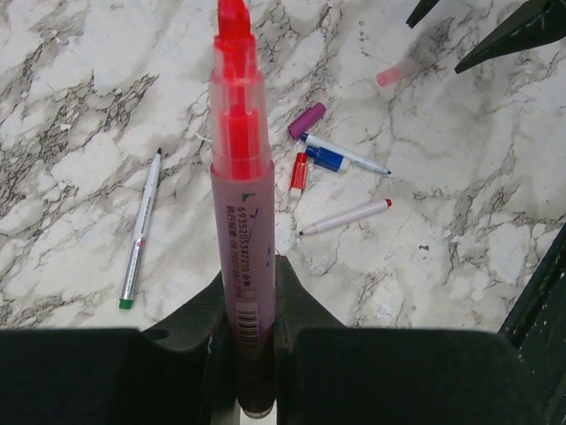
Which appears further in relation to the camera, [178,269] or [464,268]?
[464,268]

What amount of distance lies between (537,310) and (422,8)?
0.273 metres

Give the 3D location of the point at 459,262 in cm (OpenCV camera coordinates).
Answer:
(15.6, 4.4, 33.1)

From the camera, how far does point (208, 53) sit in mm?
350

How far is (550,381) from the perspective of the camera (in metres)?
0.316

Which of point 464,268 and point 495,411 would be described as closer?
point 495,411

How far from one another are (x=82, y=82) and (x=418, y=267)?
33.9cm

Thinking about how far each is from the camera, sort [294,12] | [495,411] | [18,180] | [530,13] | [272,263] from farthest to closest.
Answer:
1. [294,12]
2. [18,180]
3. [530,13]
4. [272,263]
5. [495,411]

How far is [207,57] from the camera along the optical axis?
0.349 meters

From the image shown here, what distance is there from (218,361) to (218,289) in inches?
1.17

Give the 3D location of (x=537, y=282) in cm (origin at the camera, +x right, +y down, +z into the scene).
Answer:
(23.0, 6.3, 33.6)

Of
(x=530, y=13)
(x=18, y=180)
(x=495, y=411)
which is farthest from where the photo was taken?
(x=18, y=180)

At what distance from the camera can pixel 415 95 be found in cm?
36.5

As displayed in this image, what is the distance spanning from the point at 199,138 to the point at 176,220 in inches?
2.99

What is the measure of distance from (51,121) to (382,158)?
29.4 cm

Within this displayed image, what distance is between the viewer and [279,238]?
1.041 ft

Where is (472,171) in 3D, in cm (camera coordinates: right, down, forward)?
(17.9, -3.9, 35.3)

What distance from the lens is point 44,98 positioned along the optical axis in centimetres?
32.2

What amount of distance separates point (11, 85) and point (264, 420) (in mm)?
353

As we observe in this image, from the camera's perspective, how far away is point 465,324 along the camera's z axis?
0.318 m

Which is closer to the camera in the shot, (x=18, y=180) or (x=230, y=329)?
(x=230, y=329)

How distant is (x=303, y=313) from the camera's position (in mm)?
88

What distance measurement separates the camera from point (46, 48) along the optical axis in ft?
1.093
